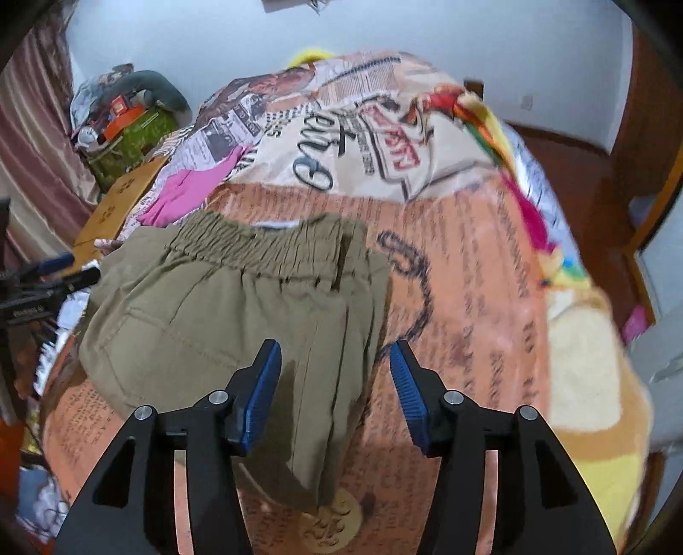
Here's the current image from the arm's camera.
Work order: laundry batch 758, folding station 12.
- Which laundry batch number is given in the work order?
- The work order gives laundry batch 758.
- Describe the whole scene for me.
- A pair of olive green pants with an elastic waistband lies on a bed covered in orange, newspaper-style printed fabric, with other cloths and a pink item around it. Two black gripper fingers with blue pads reach in from the bottom of the view. Behind the bed are a pale wall, a curtain on the left and a dark reddish-brown floor on the right.
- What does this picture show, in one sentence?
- It shows a robot gripper's two fingers in front of a bed with an olive green garment lying on its printed cover.
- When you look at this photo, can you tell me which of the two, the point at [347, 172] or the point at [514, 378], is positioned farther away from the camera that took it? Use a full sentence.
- In this photo, of the point at [347, 172] and the point at [514, 378], the more distant one is the point at [347, 172].
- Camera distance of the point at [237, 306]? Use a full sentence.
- The photo places the point at [237, 306] at a depth of 166 mm.
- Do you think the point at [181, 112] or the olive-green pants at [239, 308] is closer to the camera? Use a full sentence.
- Of the point at [181, 112] and the olive-green pants at [239, 308], the lower depth value goes to the olive-green pants at [239, 308].
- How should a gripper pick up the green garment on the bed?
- Pinch the gathered elastic waistband firmly and lift slowly so the bed cover underneath isn't dragged along.
